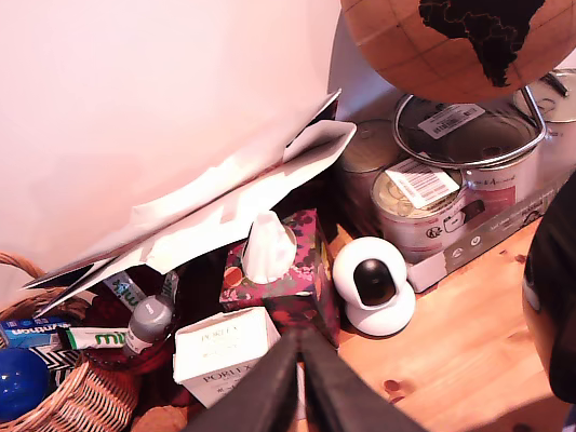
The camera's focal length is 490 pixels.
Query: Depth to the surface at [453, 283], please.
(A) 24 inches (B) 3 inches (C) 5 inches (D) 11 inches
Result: (A) 24 inches
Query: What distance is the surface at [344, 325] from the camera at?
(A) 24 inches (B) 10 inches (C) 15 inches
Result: (A) 24 inches
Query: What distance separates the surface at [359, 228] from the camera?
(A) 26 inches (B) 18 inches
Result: (A) 26 inches
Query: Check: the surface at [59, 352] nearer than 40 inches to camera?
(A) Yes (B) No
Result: (A) Yes
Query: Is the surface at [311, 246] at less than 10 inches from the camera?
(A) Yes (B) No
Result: (B) No
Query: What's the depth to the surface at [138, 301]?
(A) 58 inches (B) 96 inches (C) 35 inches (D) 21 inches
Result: (D) 21 inches
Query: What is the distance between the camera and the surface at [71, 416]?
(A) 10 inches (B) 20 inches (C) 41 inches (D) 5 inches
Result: (B) 20 inches
